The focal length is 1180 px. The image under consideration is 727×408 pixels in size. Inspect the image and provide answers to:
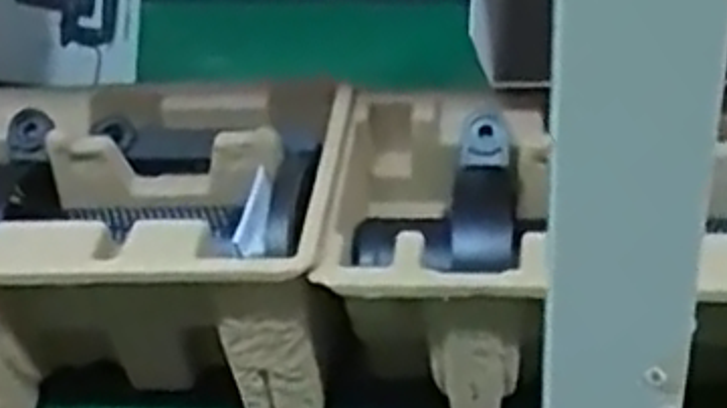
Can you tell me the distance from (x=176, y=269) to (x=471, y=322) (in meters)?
0.119

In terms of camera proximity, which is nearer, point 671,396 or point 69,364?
point 671,396

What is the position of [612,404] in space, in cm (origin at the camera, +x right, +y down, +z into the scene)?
(6.9, 5.6, 32.6)

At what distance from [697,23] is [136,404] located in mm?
386

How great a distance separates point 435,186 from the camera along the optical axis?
57.1 cm

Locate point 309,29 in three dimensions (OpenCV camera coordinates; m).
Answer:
(-0.041, -0.133, 0.904)

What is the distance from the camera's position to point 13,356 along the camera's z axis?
530mm

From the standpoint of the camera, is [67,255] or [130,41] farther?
[130,41]

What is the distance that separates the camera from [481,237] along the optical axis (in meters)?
0.498

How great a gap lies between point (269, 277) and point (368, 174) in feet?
0.406

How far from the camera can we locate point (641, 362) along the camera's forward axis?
1.035ft

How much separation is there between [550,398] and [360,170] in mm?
255

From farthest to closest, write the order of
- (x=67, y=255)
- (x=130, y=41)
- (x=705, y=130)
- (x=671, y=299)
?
(x=130, y=41)
(x=67, y=255)
(x=671, y=299)
(x=705, y=130)

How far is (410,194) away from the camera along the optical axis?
0.575 meters

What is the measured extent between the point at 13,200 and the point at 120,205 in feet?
0.159

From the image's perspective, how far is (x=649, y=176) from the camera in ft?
0.908

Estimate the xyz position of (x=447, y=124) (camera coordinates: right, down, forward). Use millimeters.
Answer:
(39, -37, 546)

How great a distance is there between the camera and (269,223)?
1.662ft

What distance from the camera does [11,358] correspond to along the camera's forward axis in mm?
530

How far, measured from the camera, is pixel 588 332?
0.312m

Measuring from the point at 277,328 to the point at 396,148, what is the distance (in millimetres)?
125

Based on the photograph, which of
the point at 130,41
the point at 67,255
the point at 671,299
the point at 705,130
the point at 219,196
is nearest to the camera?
the point at 705,130

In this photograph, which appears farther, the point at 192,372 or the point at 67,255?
the point at 192,372
